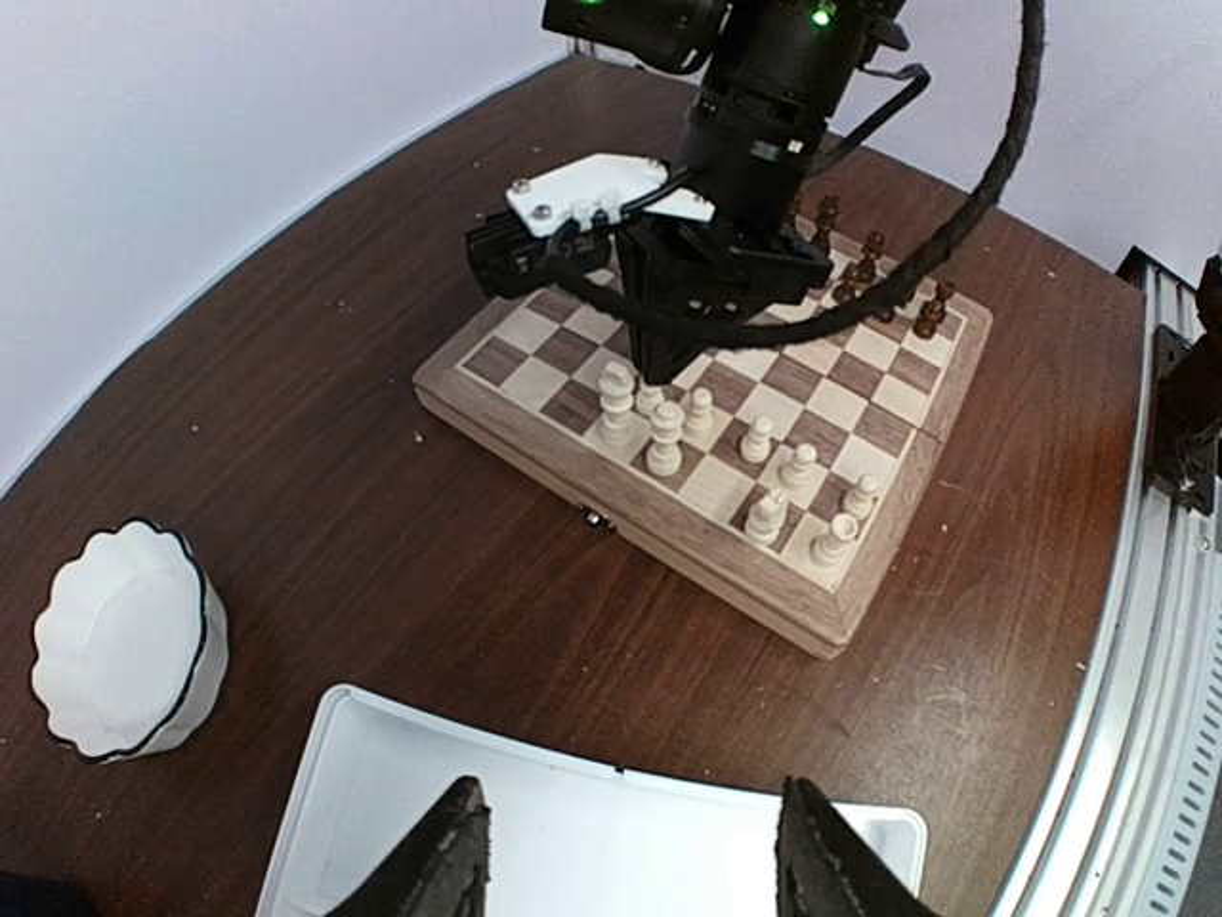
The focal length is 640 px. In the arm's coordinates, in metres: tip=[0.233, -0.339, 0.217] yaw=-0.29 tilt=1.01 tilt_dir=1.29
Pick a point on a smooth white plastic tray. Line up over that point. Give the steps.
Smooth white plastic tray: at (592, 839)
Where the gripper would land: (636, 838)
Offset right in the image ≈ -0.021 m
Offset up in the image ≈ -0.001 m
Image right, in the arm's axes = (cos(yaw), sin(yaw)) = (cos(-0.29), sin(-0.29)) = (0.958, -0.286)
Image up, in the arm's axes = (-sin(yaw), cos(yaw)) = (0.286, 0.958)
Move = offset right * image right + offset up * image up = -0.021 * (0.958, -0.286) + (-0.001) * (0.286, 0.958) = (-0.020, 0.005) m
Goal = tip + move = (0.233, -0.339) + (-0.020, 0.005) = (0.213, -0.334) m
Length of the move = sqrt((-0.020)^2 + 0.005^2) = 0.021 m
Lined up before the move (within 0.02 m)? 0.021 >= 0.02, so no
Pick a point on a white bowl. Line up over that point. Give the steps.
White bowl: at (128, 635)
Where the gripper would land: (636, 838)
Offset right in the image ≈ -0.303 m
Offset up in the image ≈ 0.075 m
Image right, in the arm's axes = (cos(yaw), sin(yaw)) = (cos(-0.29), sin(-0.29)) = (0.958, -0.286)
Image up, in the arm's axes = (-sin(yaw), cos(yaw)) = (0.286, 0.958)
Move = offset right * image right + offset up * image up = -0.303 * (0.958, -0.286) + 0.075 * (0.286, 0.958) = (-0.269, 0.159) m
Goal = tip + move = (0.233, -0.339) + (-0.269, 0.159) = (-0.036, -0.180) m
Length of the move = sqrt((-0.269)^2 + 0.159^2) = 0.312 m
Lined up before the move (within 0.02 m)? 0.312 >= 0.02, so no
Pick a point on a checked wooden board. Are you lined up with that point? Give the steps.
Checked wooden board: at (871, 392)
Where the gripper would land: (636, 838)
Offset right in the image ≈ 0.139 m
Offset up in the image ≈ 0.237 m
Image right, in the arm's axes = (cos(yaw), sin(yaw)) = (cos(-0.29), sin(-0.29)) = (0.958, -0.286)
Image up, in the arm's axes = (-sin(yaw), cos(yaw)) = (0.286, 0.958)
Move = offset right * image right + offset up * image up = 0.139 * (0.958, -0.286) + 0.237 * (0.286, 0.958) = (0.201, 0.187) m
Goal = tip + move = (0.233, -0.339) + (0.201, 0.187) = (0.434, -0.152) m
Length of the move = sqrt(0.201^2 + 0.187^2) = 0.275 m
Lined up (within 0.02 m)? 0.275 >= 0.02, so no
